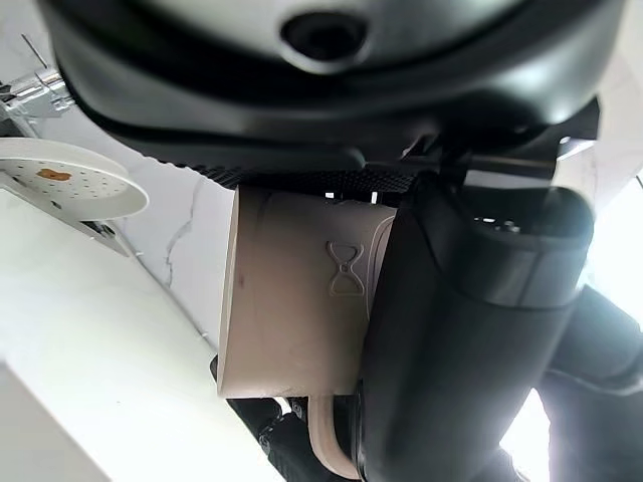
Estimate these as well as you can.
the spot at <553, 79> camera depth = 1.8 inches
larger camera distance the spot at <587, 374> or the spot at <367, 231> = the spot at <367, 231>
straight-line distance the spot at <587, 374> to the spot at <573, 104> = 2.2 inches
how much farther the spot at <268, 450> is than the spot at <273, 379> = 1.8 inches
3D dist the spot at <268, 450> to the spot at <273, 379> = 2.6 inches
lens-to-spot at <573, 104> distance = 2.0 inches
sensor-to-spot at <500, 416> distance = 2.5 inches
